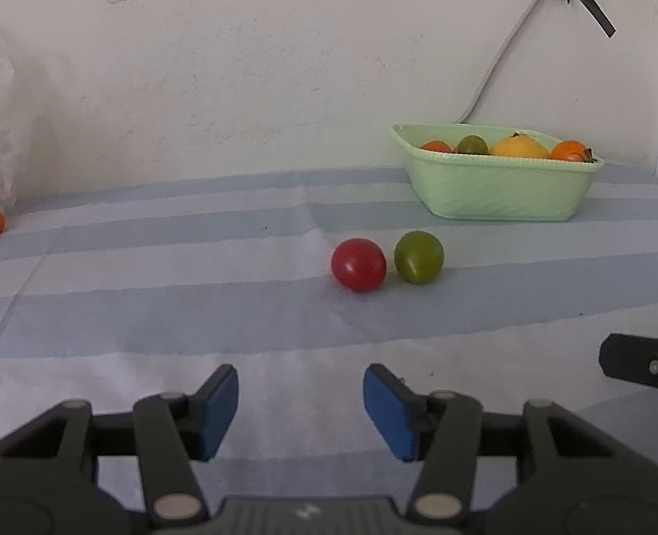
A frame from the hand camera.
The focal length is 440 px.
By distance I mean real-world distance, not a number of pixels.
The distance of point (x=426, y=249) from point (x=25, y=445) is about 21.2 cm.
From the viewpoint, point (x=51, y=239) is farther than point (x=500, y=333) by approximately 10.8 cm.
The scene depth at point (x=25, y=445) is 6.8 cm.
Relative to the camera, point (x=559, y=352) sits at a depth of 19.3 cm.
The distance between the camera and point (x=501, y=260) comes out to 27.2 cm.
